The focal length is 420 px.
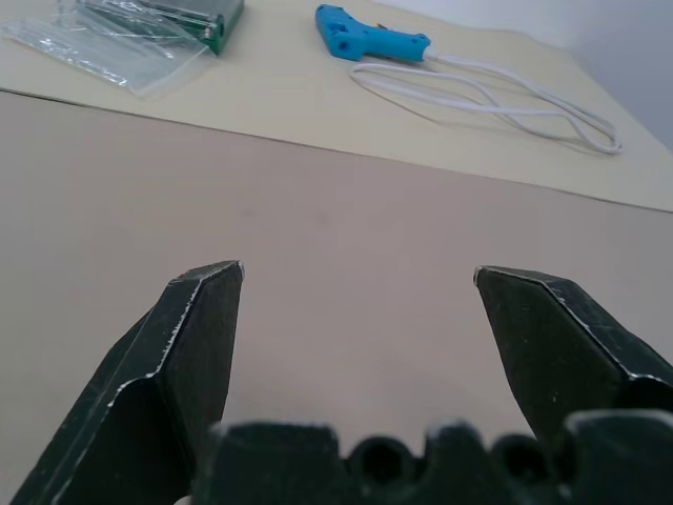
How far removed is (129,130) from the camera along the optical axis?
255 millimetres

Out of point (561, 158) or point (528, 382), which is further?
point (561, 158)

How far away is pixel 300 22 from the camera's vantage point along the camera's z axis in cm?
46.6

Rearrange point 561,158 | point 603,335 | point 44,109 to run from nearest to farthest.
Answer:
point 603,335
point 44,109
point 561,158

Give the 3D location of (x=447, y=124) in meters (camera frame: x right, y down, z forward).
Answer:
(0.105, -0.115, 0.373)

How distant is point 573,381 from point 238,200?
0.197 m

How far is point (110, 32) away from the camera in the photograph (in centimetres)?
31.4

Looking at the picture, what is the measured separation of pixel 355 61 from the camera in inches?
16.59

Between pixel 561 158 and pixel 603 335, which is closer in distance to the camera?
pixel 603 335

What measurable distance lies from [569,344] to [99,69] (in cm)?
33.4

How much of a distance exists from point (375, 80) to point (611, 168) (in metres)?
0.246

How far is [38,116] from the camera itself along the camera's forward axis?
0.800ft

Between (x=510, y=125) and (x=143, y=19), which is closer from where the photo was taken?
(x=143, y=19)

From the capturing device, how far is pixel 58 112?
0.252m

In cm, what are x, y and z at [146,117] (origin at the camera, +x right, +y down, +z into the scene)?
(-12.1, -8.8, 27.0)

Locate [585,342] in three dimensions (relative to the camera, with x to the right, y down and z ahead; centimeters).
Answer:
(3.9, 1.4, 6.3)

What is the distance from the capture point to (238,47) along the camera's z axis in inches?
14.89

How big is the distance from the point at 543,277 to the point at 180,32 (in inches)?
13.97

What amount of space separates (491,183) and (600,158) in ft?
0.581

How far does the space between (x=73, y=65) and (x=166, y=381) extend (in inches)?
12.34

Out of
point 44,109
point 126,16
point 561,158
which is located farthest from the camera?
point 561,158

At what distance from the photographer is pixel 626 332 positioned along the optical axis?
63 mm

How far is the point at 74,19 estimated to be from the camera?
313 mm
